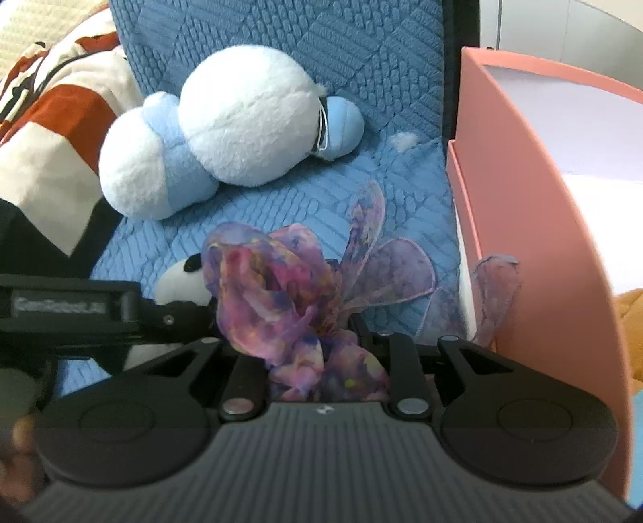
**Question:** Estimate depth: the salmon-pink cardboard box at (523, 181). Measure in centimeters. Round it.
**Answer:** 11 cm.

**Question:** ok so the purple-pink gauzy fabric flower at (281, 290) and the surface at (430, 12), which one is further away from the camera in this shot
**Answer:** The surface at (430, 12).

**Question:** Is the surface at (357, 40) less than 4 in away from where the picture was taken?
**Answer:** No.

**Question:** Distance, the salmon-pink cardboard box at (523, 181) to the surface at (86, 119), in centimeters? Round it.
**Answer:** 45 cm.

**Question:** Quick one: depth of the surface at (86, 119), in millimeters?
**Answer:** 266 mm.

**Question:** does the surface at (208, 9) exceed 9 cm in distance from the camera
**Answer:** Yes.

